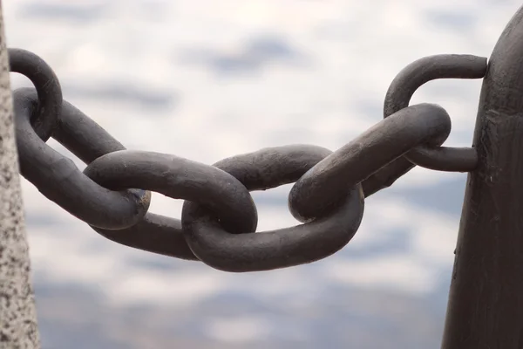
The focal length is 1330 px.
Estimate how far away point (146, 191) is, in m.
1.485
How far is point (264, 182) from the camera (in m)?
1.495
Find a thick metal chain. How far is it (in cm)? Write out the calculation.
Pixel: (232, 178)
Edges: (26, 178), (476, 164)
Apparent span = sqrt((476 - 26)^2 + (178 - 164)^2) = 450 px
Real span ≈ 50.0 cm
Depth = focal length * real span / apparent span = 1330 * 50.0 / 450 = 147.8 cm
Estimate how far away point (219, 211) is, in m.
1.478
